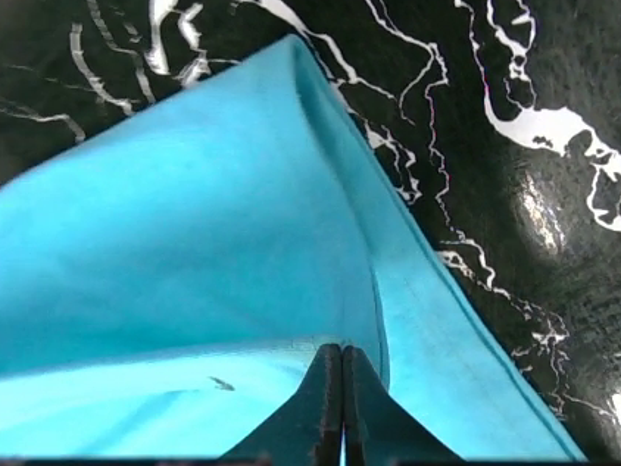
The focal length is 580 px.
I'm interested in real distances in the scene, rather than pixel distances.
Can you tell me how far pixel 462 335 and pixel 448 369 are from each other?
0.055ft

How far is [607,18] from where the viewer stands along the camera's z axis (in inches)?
6.77

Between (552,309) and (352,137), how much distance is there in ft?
0.33

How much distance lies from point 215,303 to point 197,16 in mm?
104

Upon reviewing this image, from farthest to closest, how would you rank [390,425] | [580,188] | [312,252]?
1. [312,252]
2. [580,188]
3. [390,425]

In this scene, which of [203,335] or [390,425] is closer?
[390,425]

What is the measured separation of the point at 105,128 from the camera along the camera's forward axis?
0.22 meters

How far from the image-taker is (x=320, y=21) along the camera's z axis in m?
0.19

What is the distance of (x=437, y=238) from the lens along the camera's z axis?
21.0 centimetres

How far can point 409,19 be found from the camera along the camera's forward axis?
0.606 ft

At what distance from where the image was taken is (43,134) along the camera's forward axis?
0.752ft

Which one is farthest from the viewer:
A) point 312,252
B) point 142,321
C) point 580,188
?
point 142,321

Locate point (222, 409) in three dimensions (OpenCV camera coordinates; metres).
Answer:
(-0.039, 0.079, 0.254)

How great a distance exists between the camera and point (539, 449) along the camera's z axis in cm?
23.3

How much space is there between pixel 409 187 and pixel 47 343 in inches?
6.36

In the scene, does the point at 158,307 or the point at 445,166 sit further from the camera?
the point at 158,307

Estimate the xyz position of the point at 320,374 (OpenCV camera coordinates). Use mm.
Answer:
(2, 29, 118)

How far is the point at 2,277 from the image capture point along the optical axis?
23.7 centimetres

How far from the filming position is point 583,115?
183 millimetres

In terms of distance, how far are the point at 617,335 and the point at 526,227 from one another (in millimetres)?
58

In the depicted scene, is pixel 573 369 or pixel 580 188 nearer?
pixel 580 188

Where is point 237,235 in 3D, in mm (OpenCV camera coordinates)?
(-27, 1, 221)
